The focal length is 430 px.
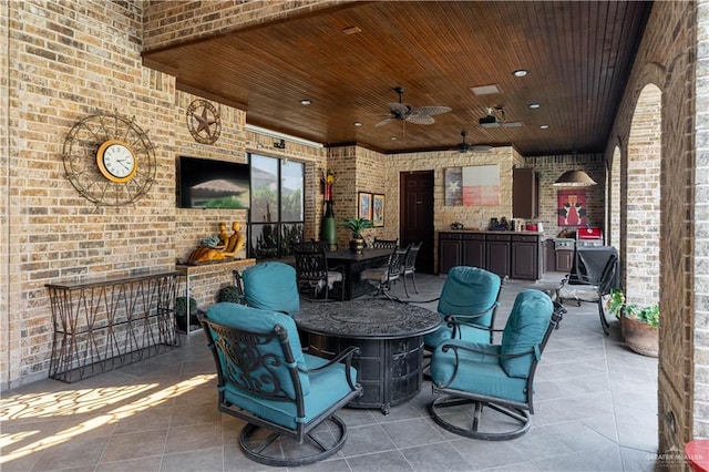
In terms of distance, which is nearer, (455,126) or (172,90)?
(172,90)

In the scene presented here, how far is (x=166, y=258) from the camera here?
4848mm

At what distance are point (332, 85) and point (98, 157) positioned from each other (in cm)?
279

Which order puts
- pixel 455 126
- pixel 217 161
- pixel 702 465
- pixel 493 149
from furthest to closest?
1. pixel 493 149
2. pixel 455 126
3. pixel 217 161
4. pixel 702 465

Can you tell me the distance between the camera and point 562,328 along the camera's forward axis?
5441 mm

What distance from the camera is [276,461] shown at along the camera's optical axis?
2434mm

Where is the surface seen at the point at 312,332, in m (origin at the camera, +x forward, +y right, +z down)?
(3.12, -0.30, 0.70)

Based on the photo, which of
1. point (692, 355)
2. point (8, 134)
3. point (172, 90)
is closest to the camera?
point (692, 355)

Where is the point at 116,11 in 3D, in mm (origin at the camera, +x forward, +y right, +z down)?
(4207, -2327, -2197)

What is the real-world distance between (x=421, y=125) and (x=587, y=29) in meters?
3.97

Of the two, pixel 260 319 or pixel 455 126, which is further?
pixel 455 126

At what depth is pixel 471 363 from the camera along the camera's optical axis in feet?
9.50

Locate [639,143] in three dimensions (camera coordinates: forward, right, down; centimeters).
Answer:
(478, 317, -103)

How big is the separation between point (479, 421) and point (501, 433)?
6.7 inches

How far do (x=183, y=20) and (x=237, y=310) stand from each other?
3257 mm

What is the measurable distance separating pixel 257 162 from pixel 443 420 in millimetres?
6018

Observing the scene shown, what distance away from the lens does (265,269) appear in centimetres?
399

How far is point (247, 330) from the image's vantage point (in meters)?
2.21

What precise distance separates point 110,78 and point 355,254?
413cm

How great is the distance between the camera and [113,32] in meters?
4.20

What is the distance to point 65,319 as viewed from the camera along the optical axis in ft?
12.5

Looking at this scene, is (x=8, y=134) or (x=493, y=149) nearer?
(x=8, y=134)

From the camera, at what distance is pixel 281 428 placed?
7.72 ft
